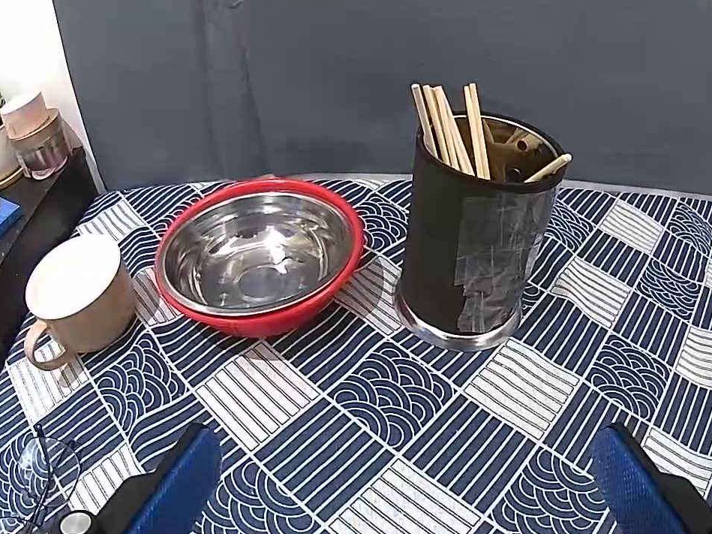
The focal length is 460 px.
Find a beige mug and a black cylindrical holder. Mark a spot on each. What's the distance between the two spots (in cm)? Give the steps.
Beige mug: at (79, 297), depth ≈ 30.3 cm
Black cylindrical holder: at (477, 251), depth ≈ 30.8 cm
Offset across the image ≈ 30.9 cm
Depth offset = 30.8 - 30.3 = 0.5 cm
Total distance = √(offset across the image² + depth offset²) = √(30.9² + 0.5²) = 30.9 cm
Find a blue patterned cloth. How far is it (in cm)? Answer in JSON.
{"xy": [406, 409], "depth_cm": 34.1}
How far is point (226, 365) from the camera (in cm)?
35.2
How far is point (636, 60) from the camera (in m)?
0.43
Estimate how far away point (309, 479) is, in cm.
29.7
